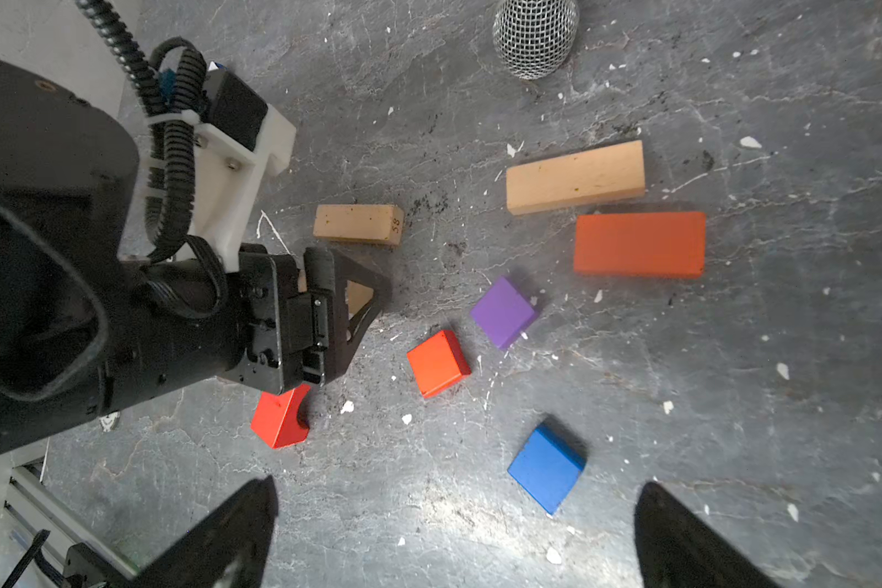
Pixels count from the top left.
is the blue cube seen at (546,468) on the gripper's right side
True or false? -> true
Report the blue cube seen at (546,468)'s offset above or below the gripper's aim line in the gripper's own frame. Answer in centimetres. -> down 8.0
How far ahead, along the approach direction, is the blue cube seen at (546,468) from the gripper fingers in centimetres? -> 7.1
